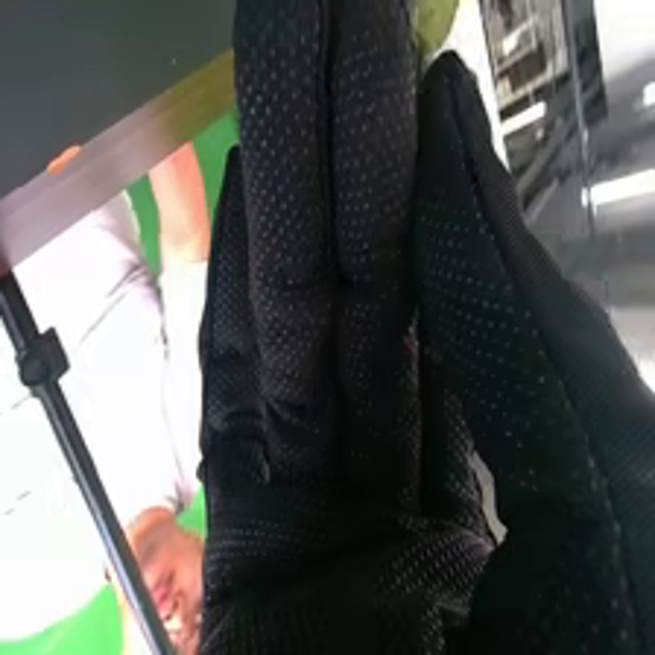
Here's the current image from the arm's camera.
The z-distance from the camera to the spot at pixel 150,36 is 8.6 inches.
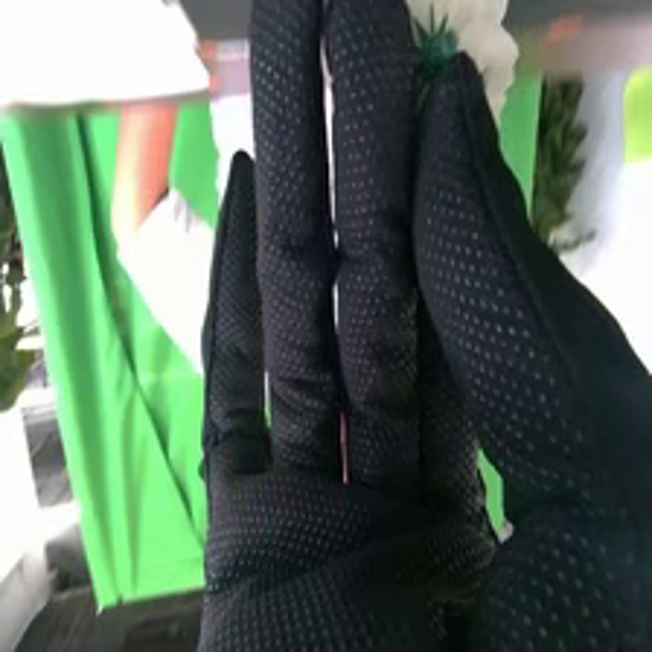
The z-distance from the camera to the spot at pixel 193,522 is 59.0 inches.
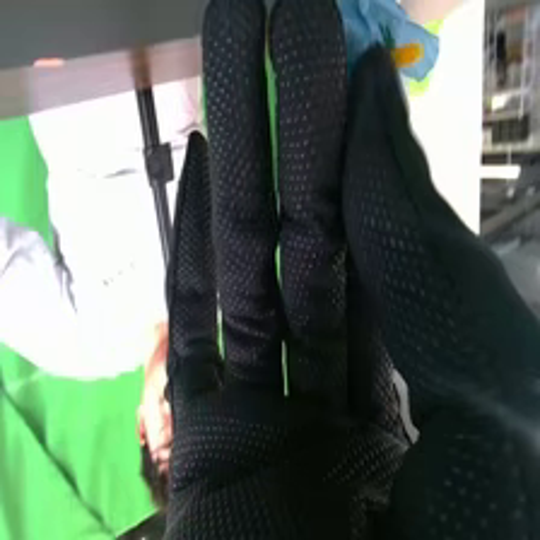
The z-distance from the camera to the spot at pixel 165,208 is 14.8 inches.
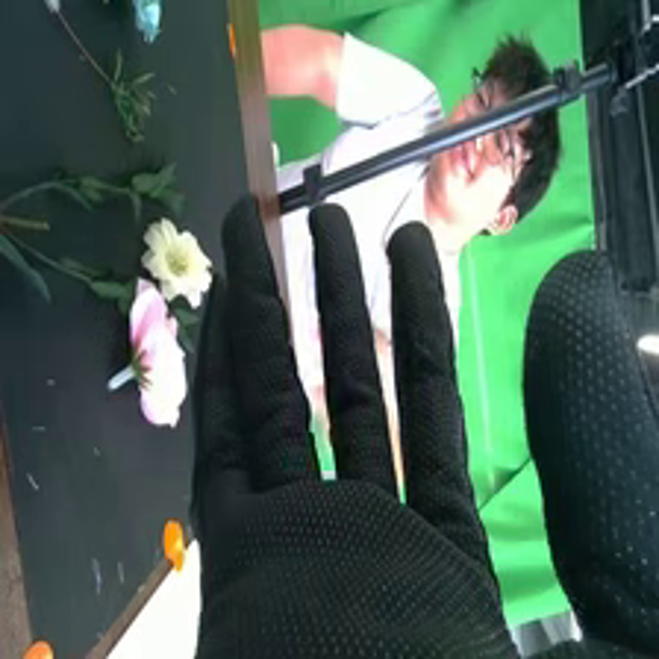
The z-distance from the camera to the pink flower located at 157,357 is 7.5 inches.
